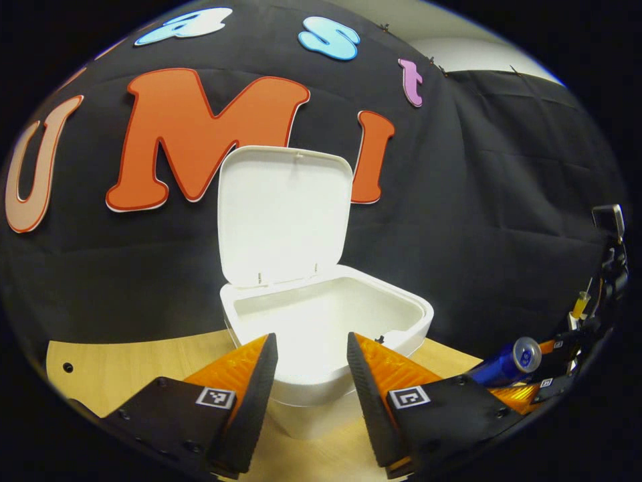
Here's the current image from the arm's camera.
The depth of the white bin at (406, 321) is 241 mm.
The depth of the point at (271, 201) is 258 mm.
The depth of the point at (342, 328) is 338 mm.
